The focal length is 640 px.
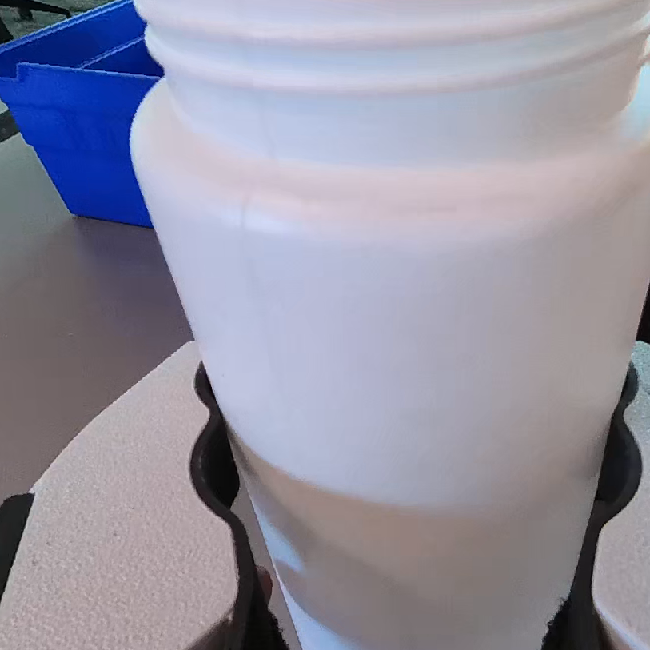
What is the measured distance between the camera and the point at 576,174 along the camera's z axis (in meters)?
0.06

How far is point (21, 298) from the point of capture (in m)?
0.41

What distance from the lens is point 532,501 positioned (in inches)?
3.56

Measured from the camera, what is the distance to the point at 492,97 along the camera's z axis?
5.8cm

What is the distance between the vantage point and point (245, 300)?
0.07m

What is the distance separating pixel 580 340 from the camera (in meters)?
0.07

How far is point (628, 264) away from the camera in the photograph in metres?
0.07

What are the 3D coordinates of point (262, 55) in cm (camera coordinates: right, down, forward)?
(-0.5, -2.3, 6.1)

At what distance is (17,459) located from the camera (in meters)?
0.30

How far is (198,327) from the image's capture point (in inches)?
3.51

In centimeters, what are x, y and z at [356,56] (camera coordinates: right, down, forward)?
(0.3, -2.2, 5.7)
